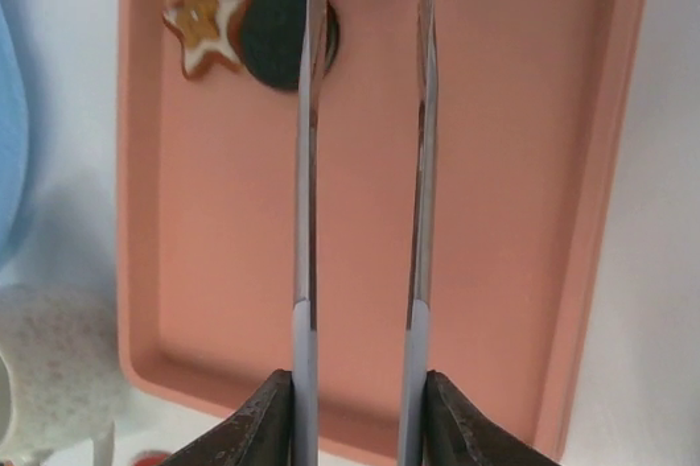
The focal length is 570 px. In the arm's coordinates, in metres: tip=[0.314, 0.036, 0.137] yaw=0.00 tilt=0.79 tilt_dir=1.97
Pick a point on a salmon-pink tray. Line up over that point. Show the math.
Salmon-pink tray: at (535, 53)
Going straight down, the gripper lands at: (458, 311)
Gap right in the picture ≈ 0.029 m
Gap up in the picture ≈ 0.107 m
Picture right, in the arm's axes = (cos(yaw), sin(yaw)) = (cos(0.00), sin(0.00)) = (1.000, 0.000)
Picture up, in the arm's axes = (-sin(yaw), cos(yaw)) = (0.000, 1.000)
Move = gap right * picture right + gap up * picture up = 0.029 * (1.000, 0.000) + 0.107 * (0.000, 1.000) = (0.029, 0.107) m
New position = tip + move = (0.314, 0.036) + (0.029, 0.107) = (0.343, 0.143) m
Distance to move = sqrt(0.029^2 + 0.107^2) = 0.111 m
Lined up before the move (within 0.02 m)? 0.111 >= 0.02, so no
